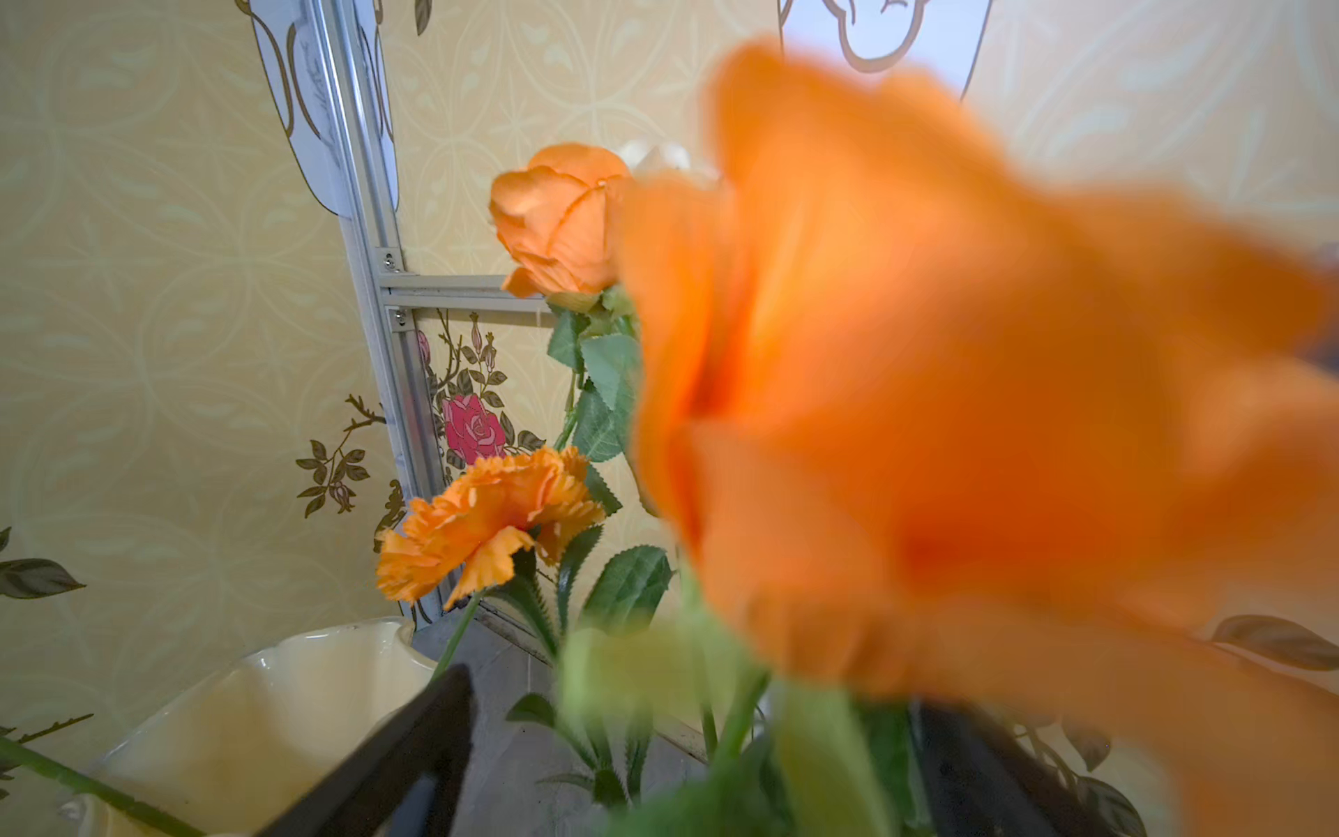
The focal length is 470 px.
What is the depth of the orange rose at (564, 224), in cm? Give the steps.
Physical span ≈ 4.4 cm
Opposite edges: (492, 215), (606, 230)
Span in pixels = √((606 − 492)² + (230 − 215)²) = 115 px
Depth = focal length × physical span / span in pixels = 470 × 4.4 / 115 = 18.0 cm
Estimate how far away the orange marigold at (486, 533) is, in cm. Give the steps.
Physical span ≈ 3.4 cm
Opposite edges: (462, 475), (506, 580)
Span in pixels = √((506 − 462)² + (580 − 475)²) = 114 px
Depth = focal length × physical span / span in pixels = 470 × 3.4 / 114 = 14.0 cm
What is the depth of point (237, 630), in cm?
50.5
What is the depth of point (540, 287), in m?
0.197
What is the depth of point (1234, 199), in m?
0.210
